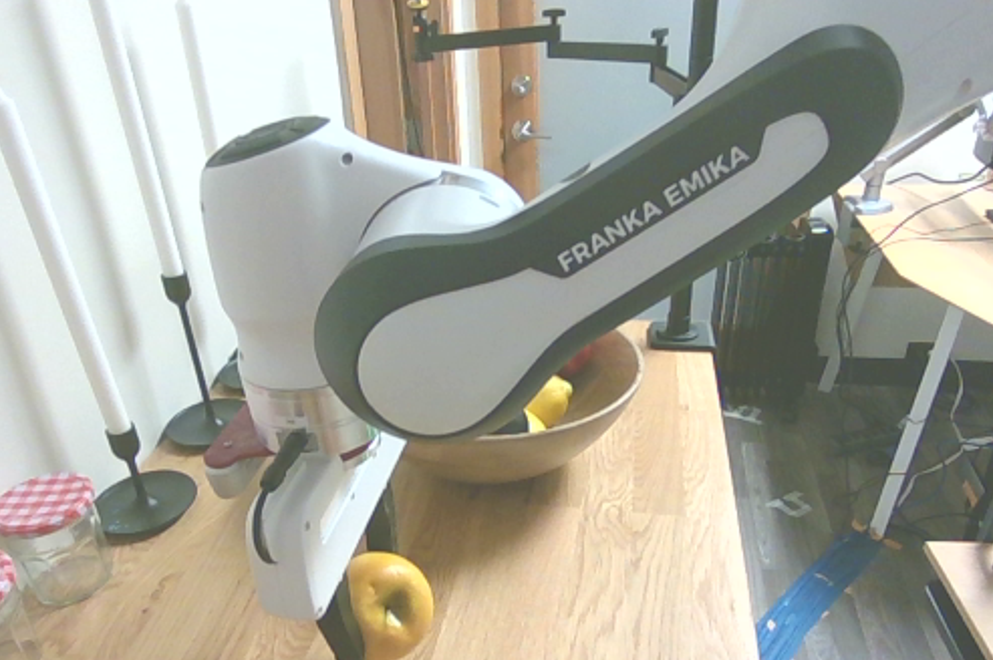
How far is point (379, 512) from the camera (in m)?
0.578
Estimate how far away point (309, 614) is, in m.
0.446
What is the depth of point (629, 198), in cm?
30.6
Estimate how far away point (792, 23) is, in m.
0.305
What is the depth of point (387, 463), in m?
0.558
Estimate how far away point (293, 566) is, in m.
0.431
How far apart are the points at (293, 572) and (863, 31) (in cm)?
36.2
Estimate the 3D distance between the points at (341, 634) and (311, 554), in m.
0.120
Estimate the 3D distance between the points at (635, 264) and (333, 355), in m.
0.132
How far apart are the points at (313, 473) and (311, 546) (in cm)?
4.1
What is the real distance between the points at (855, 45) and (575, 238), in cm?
12.3
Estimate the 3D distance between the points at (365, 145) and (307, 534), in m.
0.208
